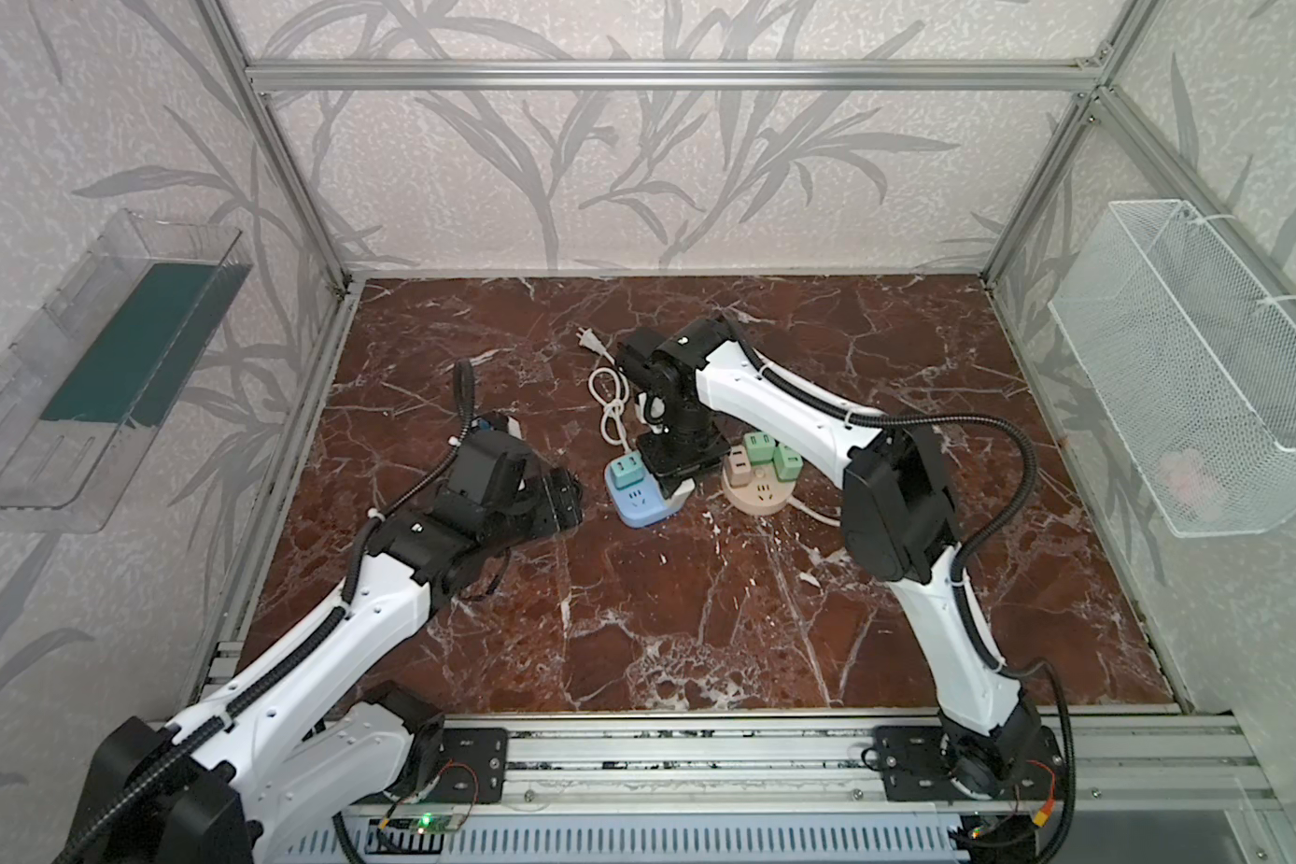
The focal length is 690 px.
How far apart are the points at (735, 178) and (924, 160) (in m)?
0.30
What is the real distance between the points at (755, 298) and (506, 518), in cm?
67.7
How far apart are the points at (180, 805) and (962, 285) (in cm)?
124.7
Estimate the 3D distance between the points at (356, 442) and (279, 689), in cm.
60.4
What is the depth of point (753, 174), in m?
1.13
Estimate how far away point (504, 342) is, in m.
1.15
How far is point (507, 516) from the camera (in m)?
0.69
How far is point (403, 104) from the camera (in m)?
1.02
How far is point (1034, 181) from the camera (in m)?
1.12
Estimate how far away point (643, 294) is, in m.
1.22
